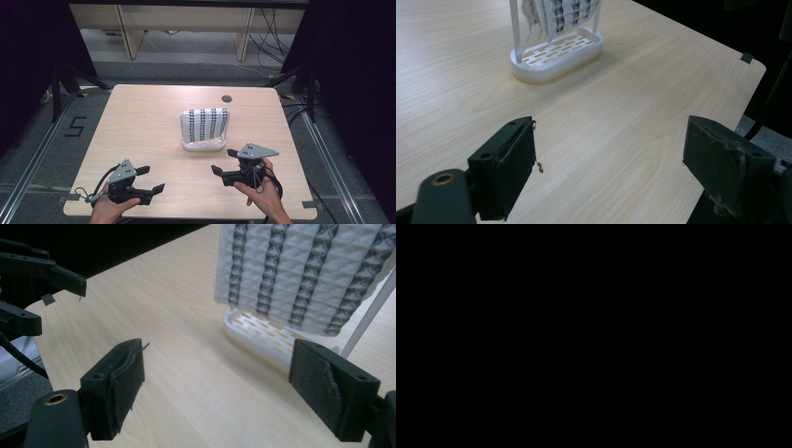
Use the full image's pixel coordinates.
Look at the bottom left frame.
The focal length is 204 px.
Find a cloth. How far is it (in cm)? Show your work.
Location: (300, 272)
Edges: (215, 280), (374, 280)
Size in pixels = 374 - 215 = 159 px
Physical size ~ 14.1 cm
Depth = focal length * physical size / size in pixels = 204 * 14.1 / 159 = 18.1 cm
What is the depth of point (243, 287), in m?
0.22
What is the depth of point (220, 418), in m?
0.23
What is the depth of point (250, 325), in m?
0.31
